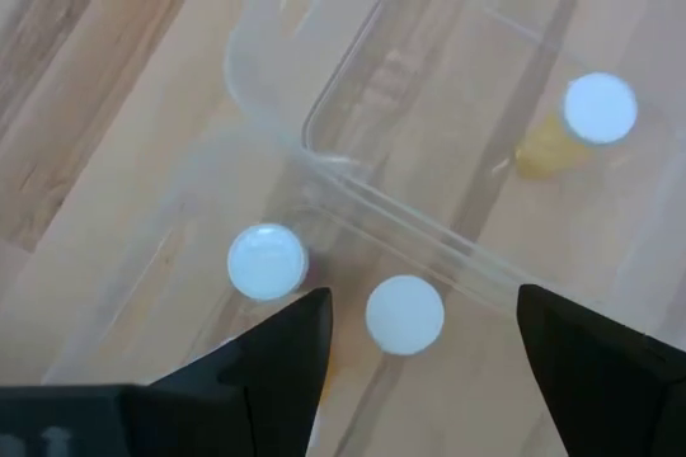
Q1. Say how the jaws should travel, in their own frame, to arrive at the white-capped bottle.
A1. 3 mm to the left / 18 mm down / 24 mm forward

